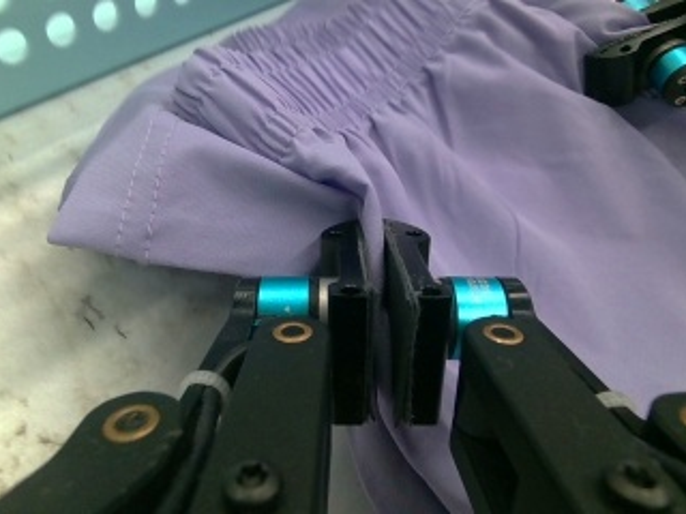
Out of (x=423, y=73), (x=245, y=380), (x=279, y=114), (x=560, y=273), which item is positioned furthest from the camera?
(x=423, y=73)

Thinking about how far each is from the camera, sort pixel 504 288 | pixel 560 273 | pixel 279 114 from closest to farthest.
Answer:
pixel 504 288, pixel 279 114, pixel 560 273

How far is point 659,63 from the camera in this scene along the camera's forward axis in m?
0.166

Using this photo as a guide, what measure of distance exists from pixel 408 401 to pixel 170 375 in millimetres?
60

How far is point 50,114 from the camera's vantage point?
0.146 meters

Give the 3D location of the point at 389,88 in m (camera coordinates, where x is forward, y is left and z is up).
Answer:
(0.161, -0.016, 0.058)

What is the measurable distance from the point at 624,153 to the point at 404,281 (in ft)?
0.437

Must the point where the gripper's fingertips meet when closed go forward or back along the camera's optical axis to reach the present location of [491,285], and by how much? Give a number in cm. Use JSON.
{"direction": "back", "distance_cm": 2.8}

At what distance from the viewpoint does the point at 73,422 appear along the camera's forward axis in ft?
0.336

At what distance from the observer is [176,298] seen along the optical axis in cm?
12.3

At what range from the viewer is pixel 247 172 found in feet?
0.340

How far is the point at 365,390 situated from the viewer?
0.086 metres

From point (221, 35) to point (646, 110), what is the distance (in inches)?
6.63

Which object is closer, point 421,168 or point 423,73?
point 421,168

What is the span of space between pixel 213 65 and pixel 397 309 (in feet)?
0.278

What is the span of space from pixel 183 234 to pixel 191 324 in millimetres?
31

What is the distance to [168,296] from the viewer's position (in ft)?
0.403

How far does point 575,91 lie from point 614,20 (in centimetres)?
3.2

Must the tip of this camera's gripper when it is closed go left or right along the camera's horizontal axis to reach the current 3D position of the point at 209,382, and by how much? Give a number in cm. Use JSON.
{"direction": "left", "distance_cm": 2.6}

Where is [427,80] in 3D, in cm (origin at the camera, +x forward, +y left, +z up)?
(16.6, -3.0, 6.3)

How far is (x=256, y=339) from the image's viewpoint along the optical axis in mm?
71

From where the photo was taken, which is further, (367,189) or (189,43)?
(189,43)

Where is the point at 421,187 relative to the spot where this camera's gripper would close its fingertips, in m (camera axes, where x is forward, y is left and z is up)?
(0.027, -0.017, 0.028)

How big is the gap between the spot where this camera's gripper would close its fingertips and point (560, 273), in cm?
6.3

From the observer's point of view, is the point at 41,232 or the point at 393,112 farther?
the point at 393,112

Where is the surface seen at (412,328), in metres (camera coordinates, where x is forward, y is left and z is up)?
(0.081, -0.012, -0.012)

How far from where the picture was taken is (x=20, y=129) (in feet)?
0.462
